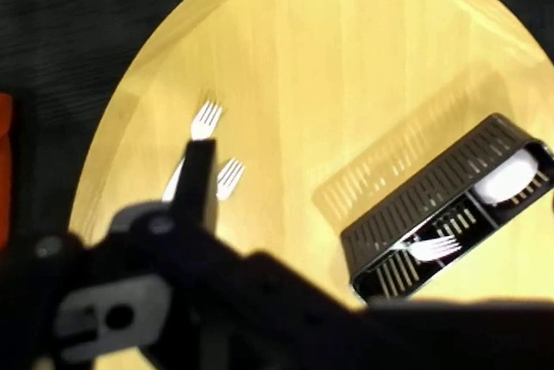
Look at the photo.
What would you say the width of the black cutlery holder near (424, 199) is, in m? 0.108 m.
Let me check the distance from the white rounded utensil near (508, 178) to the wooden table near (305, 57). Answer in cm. 26.6 cm.
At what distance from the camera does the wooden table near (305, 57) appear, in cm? 74.6 cm.
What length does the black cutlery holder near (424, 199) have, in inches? 10.8 in.
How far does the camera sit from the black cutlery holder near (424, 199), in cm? 72.2 cm.
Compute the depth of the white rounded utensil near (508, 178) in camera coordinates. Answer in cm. 70.4 cm.
